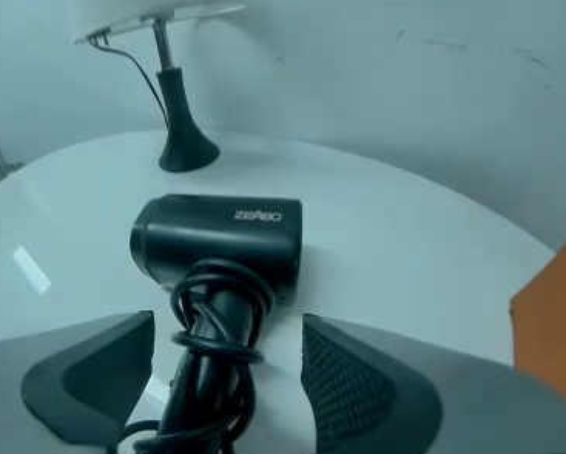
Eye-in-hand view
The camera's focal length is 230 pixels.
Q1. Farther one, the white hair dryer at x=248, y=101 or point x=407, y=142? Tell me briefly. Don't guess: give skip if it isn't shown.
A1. skip

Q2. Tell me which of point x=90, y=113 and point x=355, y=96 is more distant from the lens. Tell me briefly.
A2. From the camera's viewpoint, the farther of point x=90, y=113 and point x=355, y=96 is point x=90, y=113.

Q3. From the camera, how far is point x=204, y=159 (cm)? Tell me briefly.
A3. The camera sees point x=204, y=159 at a depth of 31.9 cm.

